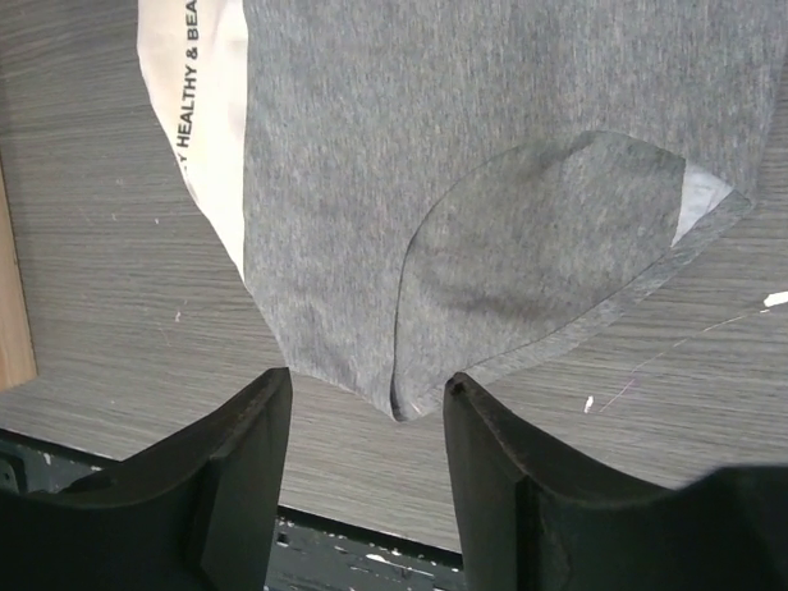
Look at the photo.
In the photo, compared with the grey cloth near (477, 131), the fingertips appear lower.
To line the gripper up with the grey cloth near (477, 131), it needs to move 0.047 meters to the right.
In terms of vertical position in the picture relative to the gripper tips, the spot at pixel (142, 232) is further up.
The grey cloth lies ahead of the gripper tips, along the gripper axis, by 0.125 meters.
